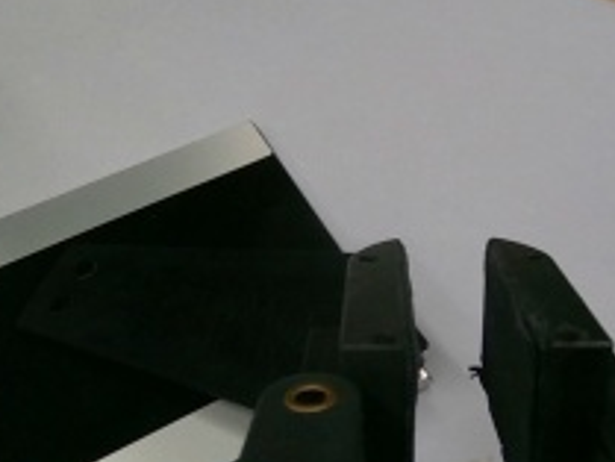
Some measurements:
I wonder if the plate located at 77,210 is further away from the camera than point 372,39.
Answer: no
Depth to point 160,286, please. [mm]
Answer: about 258 mm
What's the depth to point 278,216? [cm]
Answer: about 27.6 cm
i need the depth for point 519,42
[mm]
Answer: about 336 mm
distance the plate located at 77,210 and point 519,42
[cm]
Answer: about 23.8 cm
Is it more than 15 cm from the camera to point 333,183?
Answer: yes
